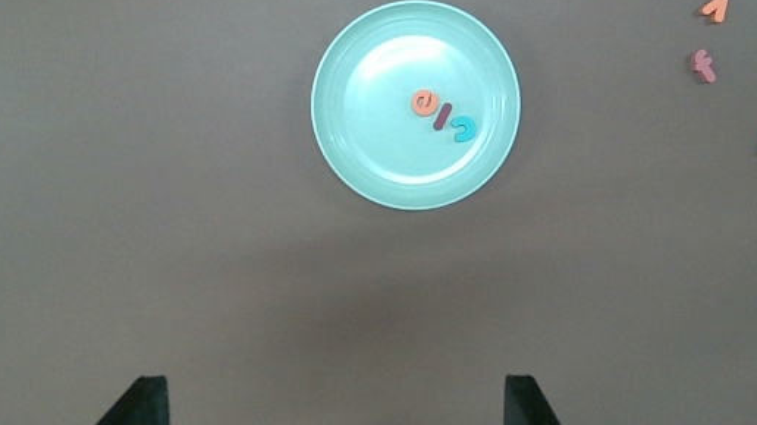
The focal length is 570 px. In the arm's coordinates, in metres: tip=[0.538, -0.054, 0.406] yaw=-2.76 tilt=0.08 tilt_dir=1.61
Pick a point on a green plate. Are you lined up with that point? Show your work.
Green plate: pixel (385, 145)
Spot straight below the gripper: (374, 171)
Offset right in the image ~ 0.011 m
Offset up in the image ~ 0.025 m
Image right, in the arm's axes = (cos(yaw), sin(yaw)) = (cos(-2.76), sin(-2.76)) = (-0.928, -0.372)
Image up, in the arm's axes = (-sin(yaw), cos(yaw)) = (0.372, -0.928)
Move = offset right * image right + offset up * image up = 0.011 * (-0.928, -0.372) + 0.025 * (0.372, -0.928) = (-0.001, -0.027) m
New position = tip + move = (0.538, -0.054) + (-0.001, -0.027) = (0.537, -0.081) m
Length of the move = sqrt((-0.001)**2 + (-0.027)**2) = 0.027 m
Lined up (within 0.02 m)? 0.027 >= 0.02, so no
